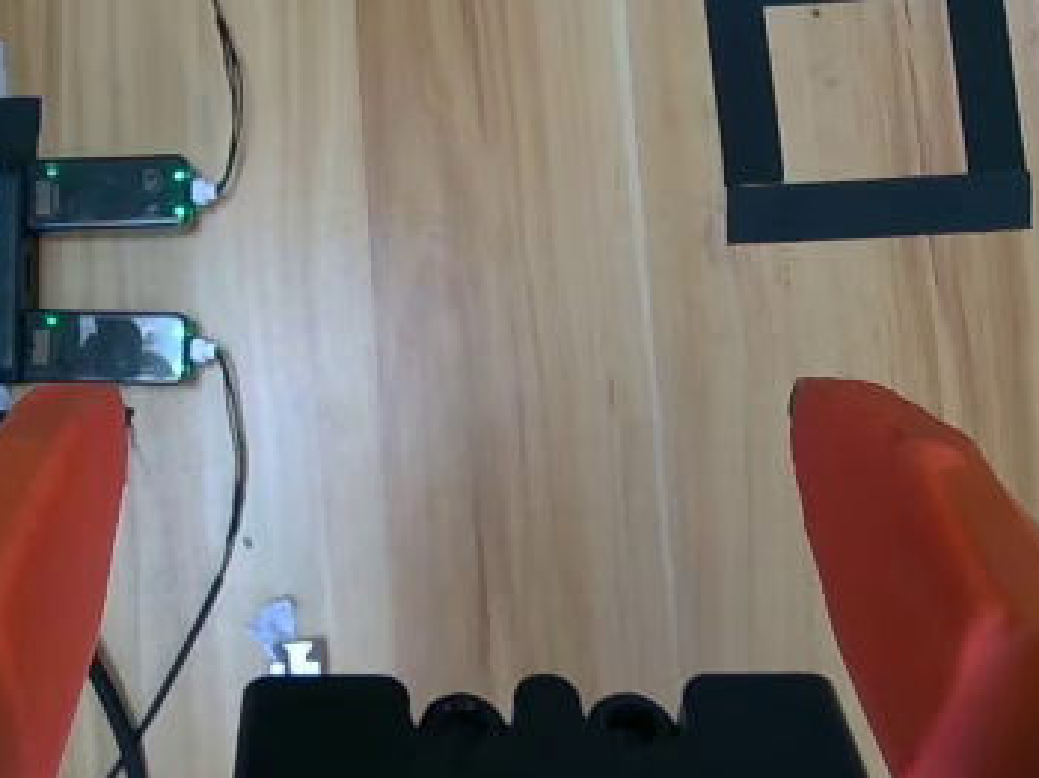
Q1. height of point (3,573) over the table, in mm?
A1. 278

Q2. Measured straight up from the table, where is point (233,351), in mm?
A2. 0

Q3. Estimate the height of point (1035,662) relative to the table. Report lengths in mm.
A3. 282

